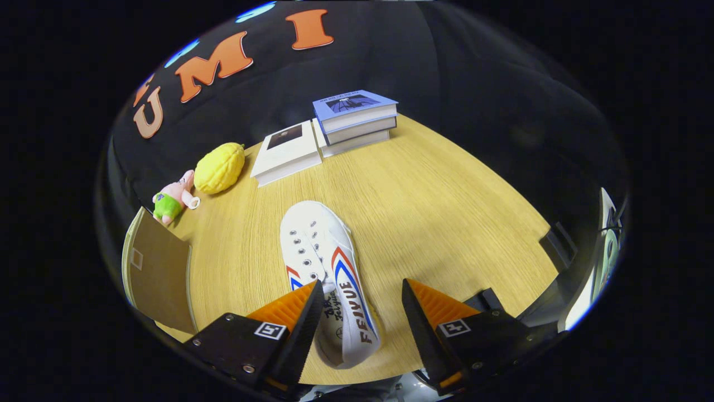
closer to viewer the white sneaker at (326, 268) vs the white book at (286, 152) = white sneaker
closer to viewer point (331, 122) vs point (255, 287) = point (255, 287)
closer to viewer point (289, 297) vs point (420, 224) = point (289, 297)
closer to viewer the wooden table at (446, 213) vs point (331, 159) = wooden table at (446, 213)
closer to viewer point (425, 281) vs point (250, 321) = point (250, 321)
